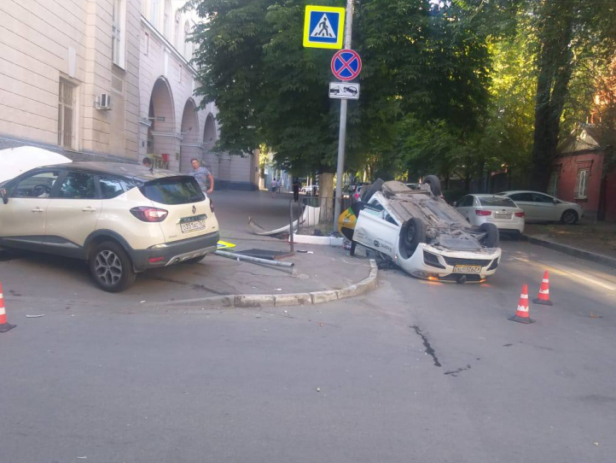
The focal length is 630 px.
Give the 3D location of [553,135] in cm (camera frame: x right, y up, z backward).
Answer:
(913, 357, -2324)

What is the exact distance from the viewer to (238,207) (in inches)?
992

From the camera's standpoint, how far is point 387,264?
12.2 meters

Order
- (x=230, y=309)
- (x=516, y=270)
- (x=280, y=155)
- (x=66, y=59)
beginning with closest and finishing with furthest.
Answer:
1. (x=230, y=309)
2. (x=516, y=270)
3. (x=66, y=59)
4. (x=280, y=155)

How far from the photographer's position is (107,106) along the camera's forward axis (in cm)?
1906

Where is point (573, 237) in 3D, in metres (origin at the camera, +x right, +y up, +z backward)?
(8.19, -0.17, -19.15)

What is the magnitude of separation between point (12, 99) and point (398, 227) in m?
9.77

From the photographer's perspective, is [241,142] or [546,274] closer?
[546,274]

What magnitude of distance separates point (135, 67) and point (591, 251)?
638 inches

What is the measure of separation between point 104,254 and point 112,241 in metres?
0.25

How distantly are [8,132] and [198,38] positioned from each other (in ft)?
24.9

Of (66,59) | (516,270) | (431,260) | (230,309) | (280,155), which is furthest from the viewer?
(280,155)

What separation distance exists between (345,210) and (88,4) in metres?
10.3

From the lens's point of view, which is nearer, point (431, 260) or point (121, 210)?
point (121, 210)

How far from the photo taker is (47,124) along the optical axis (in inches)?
656

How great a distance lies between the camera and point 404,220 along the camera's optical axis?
37.5 ft

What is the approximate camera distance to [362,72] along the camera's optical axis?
17.3 m

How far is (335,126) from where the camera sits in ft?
60.4

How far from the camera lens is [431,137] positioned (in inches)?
1266

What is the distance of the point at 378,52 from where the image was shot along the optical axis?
17394 millimetres

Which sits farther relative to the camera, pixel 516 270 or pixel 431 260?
pixel 516 270

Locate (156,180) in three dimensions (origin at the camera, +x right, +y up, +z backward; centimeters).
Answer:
(-208, 70, -869)

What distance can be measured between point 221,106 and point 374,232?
1038 cm
